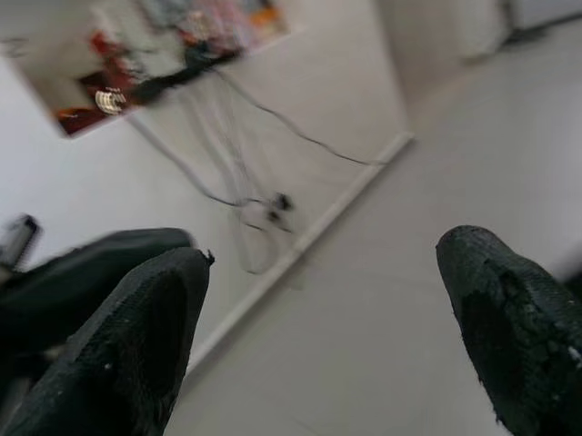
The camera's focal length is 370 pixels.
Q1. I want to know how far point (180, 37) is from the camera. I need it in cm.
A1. approximately 101.5 centimeters

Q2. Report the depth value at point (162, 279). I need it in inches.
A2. approximately 2.9 inches

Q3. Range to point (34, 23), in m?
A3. approximately 0.829 meters

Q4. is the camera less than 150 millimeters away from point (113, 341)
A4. yes

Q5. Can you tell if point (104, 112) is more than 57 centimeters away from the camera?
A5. yes

